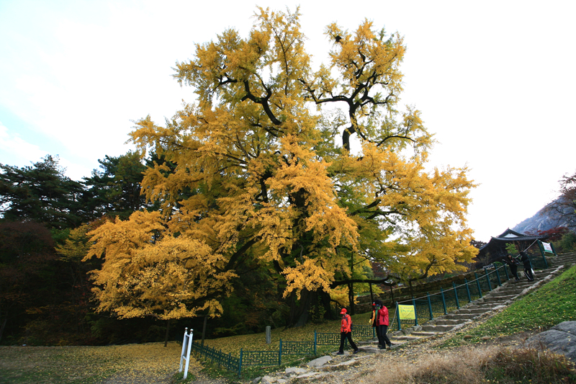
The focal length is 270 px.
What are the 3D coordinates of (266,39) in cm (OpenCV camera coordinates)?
(-97, -693, 1248)

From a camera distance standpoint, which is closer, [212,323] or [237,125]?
[237,125]

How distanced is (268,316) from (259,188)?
34.9ft

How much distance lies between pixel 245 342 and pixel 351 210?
765 centimetres

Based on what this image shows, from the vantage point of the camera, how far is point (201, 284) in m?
10.7

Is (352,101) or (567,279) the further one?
(352,101)

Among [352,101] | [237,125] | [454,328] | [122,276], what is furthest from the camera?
[352,101]

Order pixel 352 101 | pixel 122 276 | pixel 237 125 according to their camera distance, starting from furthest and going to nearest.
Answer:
pixel 352 101 > pixel 237 125 > pixel 122 276

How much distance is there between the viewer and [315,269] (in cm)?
948

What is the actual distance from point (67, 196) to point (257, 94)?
75.0ft

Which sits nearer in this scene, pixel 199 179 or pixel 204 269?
pixel 204 269

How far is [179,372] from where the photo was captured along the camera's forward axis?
24.9 feet

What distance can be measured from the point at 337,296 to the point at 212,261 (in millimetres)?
10201

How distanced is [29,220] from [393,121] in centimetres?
2628

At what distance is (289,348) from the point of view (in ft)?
26.3

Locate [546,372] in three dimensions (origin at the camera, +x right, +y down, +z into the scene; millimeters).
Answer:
(3234, 2249, 3418)

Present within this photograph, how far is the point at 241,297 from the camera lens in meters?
17.9

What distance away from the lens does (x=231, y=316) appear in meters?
17.1

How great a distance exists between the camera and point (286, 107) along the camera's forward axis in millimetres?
11766

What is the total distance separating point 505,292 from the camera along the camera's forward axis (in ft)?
34.8

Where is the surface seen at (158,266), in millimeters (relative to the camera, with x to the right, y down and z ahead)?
(-4346, 2480, 9148)

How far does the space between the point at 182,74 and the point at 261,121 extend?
4.29 m

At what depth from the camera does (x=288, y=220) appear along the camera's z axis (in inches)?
399
